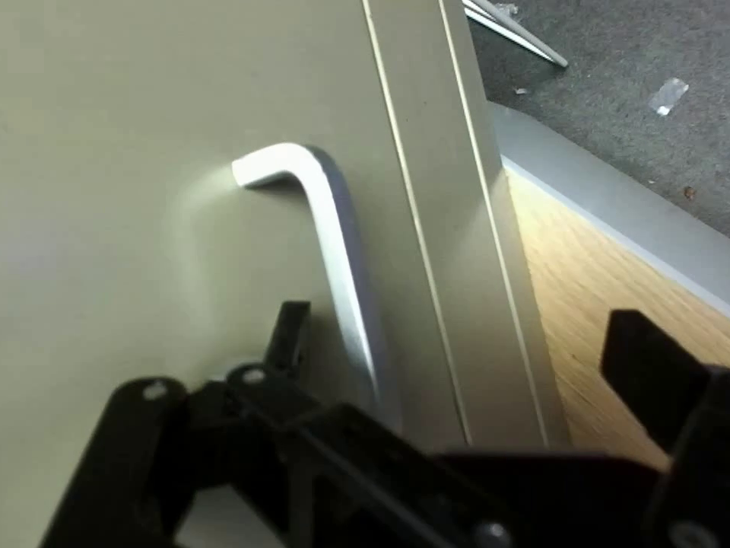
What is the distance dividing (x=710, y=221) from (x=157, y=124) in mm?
1168

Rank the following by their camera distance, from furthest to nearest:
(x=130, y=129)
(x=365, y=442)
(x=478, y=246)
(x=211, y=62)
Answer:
(x=478, y=246), (x=211, y=62), (x=130, y=129), (x=365, y=442)

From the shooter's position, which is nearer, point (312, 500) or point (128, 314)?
point (312, 500)

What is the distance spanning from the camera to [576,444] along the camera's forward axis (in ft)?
1.14

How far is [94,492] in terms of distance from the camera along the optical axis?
0.268 ft

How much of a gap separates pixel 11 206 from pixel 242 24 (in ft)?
0.33

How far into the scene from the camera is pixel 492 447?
0.26 m

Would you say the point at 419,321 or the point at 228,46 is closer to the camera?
the point at 228,46

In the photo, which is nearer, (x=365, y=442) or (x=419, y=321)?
(x=365, y=442)

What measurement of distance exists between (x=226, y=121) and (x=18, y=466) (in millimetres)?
104

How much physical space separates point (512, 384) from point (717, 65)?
102.3cm

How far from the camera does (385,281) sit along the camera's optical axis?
21.6 cm

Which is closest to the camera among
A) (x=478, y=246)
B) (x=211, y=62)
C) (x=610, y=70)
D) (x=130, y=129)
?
(x=130, y=129)

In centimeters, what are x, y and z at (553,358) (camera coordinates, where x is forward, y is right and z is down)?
(34.9, 11.6, 5.2)

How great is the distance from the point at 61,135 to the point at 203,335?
0.06 metres

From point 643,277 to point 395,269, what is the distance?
0.17 m

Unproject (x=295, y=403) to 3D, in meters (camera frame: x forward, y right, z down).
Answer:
(0.105, -0.013, 0.025)

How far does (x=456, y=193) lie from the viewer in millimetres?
286

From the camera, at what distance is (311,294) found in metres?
0.18

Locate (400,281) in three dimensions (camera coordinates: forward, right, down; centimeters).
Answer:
(22.4, 1.4, 0.3)

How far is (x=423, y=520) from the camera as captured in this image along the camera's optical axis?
2.82 inches

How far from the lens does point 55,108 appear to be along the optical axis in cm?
12.0

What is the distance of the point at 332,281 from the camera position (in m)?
0.15
